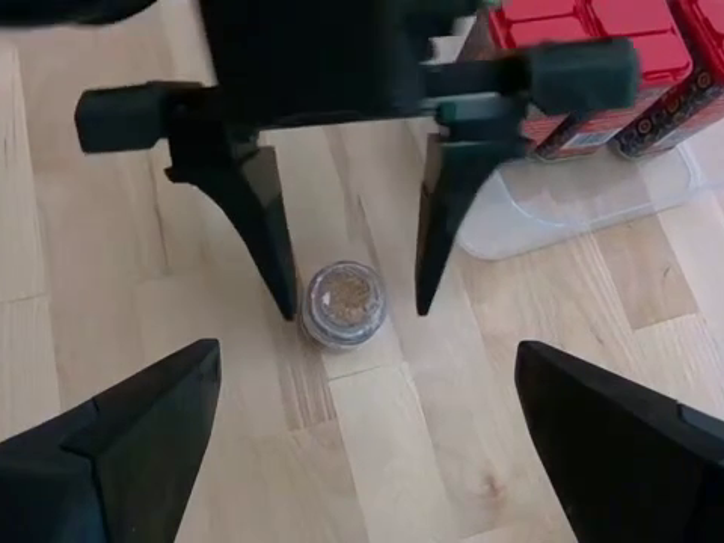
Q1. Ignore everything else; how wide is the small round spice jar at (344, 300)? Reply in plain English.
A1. My estimate is 0.039m.

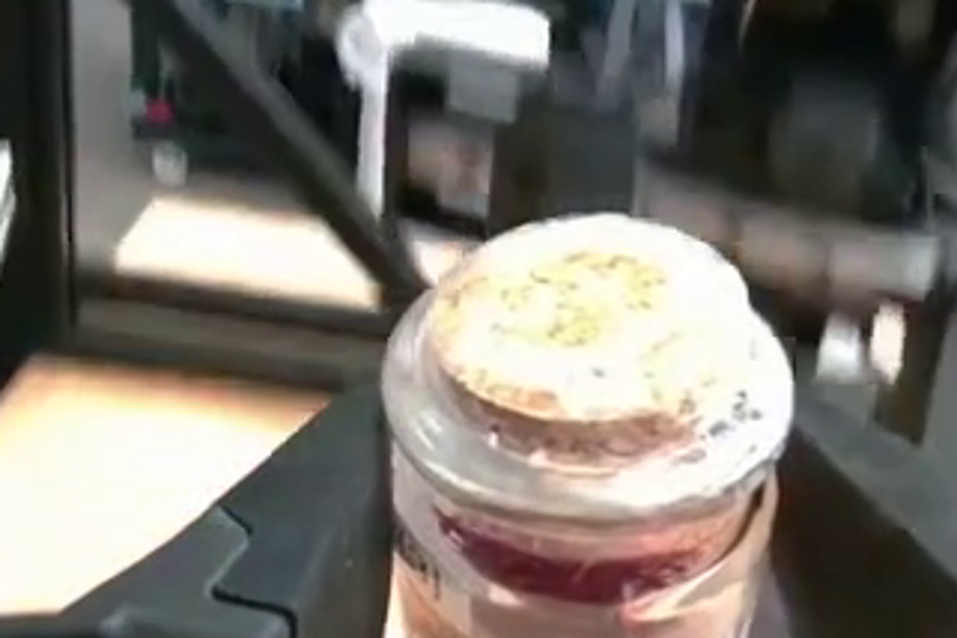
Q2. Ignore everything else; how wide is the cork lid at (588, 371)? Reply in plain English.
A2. My estimate is 0.038m.

